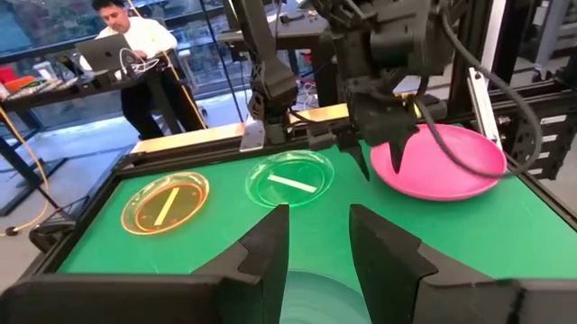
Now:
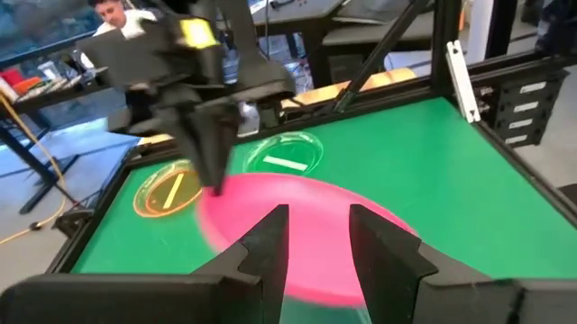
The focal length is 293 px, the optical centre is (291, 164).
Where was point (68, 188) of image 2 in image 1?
[51, 192]
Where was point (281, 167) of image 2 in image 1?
[287, 188]
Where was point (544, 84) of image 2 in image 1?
[564, 116]
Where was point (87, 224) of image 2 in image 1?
[67, 238]
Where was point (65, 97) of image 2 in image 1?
[59, 98]
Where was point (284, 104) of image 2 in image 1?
[292, 120]
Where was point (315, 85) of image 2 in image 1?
[320, 104]
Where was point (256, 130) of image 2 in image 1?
[261, 146]
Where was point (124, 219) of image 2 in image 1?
[109, 235]
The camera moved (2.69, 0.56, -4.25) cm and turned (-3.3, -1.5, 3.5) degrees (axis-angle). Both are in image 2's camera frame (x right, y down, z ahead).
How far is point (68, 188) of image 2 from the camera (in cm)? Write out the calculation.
Match in image 1: (51, 192)
Lens distortion: small
With the camera's turn undone = (51, 192) rotated by (3.3, 1.5, -3.5) degrees = (66, 189)
Parallax in x = 66 − 68 = -2 px, too small to triangulate
Depth by eye ≈ 240.8 cm
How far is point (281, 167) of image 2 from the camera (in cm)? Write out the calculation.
Match in image 1: (287, 188)
Lens distortion: small
With the camera's turn undone = (287, 188) rotated by (3.3, 1.5, -3.5) degrees = (296, 171)
Parallax in x = 296 − 281 = 15 px
Pixels from centre = 296 − 291 = 5 px
Depth = (focal length × move right − pixels from centre × move ahead) ÷ parallax = (293 × 2.69 − 5 × (-4.25)) ÷ 15 = (788.17 − (-21.25)) ÷ 15 = 809.42 ÷ 15 = 54.0 cm
